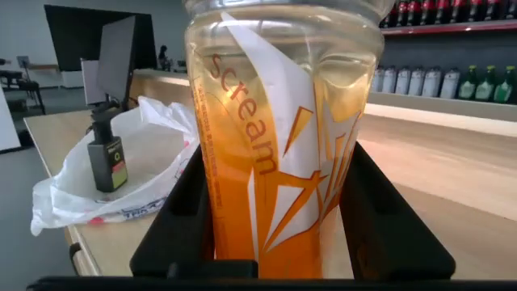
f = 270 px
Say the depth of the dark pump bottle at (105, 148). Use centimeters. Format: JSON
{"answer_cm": 47.6}

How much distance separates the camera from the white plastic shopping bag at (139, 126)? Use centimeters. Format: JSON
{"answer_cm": 58.7}

